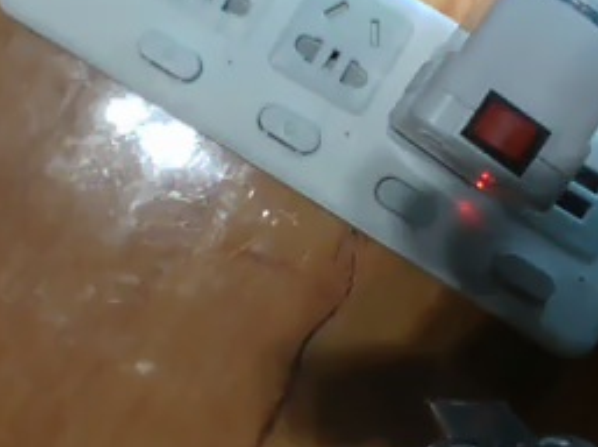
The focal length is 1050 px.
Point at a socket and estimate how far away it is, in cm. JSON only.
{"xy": [345, 38], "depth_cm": 33.0}
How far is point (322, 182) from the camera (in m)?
0.33
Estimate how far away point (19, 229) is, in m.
0.36
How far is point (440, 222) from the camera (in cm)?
33.3
